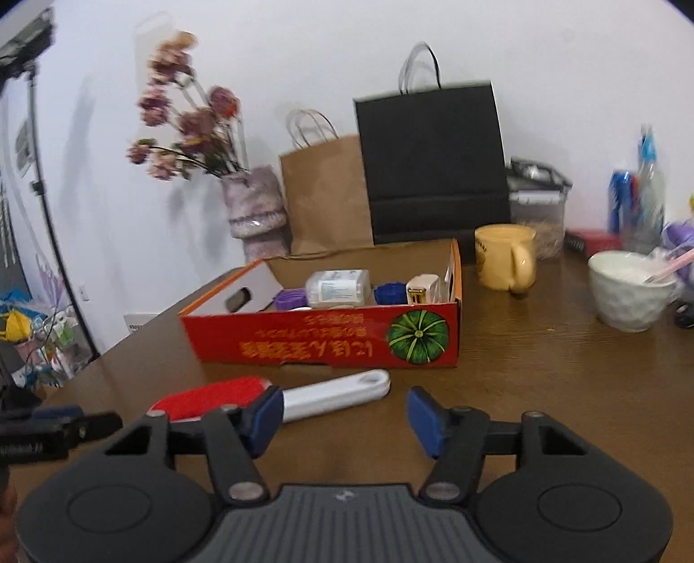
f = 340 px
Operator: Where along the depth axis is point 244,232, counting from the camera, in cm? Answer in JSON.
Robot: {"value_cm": 71.4}
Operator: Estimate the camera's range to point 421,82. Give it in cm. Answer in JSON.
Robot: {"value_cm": 58.8}
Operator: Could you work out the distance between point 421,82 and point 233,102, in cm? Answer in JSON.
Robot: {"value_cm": 36.7}
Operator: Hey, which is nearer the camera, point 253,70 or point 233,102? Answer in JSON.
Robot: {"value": "point 233,102"}
